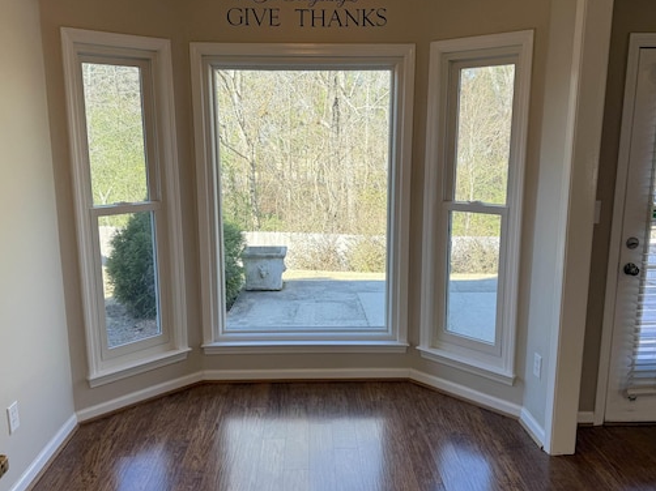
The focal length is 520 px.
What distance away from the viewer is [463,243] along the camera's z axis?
3.16m

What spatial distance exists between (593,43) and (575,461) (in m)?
2.01

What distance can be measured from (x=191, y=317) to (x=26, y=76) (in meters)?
1.64

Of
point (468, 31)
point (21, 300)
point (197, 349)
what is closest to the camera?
point (21, 300)

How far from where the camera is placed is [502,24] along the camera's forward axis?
2746mm

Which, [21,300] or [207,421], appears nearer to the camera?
[21,300]

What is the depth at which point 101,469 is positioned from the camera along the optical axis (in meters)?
2.52

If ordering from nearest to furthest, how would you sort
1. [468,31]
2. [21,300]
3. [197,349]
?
1. [21,300]
2. [468,31]
3. [197,349]

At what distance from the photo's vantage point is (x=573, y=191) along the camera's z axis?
95.9 inches

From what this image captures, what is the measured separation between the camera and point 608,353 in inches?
113

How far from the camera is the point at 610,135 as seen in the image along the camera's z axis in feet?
8.69

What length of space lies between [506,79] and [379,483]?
2.21 metres

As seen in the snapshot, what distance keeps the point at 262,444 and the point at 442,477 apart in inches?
36.6

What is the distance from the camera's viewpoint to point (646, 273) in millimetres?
2778

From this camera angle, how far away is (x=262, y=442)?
108 inches

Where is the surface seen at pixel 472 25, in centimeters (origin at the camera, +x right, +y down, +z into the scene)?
(80, -122, 285)

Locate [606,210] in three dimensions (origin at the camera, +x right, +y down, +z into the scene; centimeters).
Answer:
(147, -18, 273)

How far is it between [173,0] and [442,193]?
1928 millimetres

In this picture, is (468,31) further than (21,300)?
Yes

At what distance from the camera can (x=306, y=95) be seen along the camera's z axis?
3224 mm

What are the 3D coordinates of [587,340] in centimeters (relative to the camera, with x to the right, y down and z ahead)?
(143, 52, 286)

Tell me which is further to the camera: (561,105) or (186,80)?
(186,80)

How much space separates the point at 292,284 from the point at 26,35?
203 cm
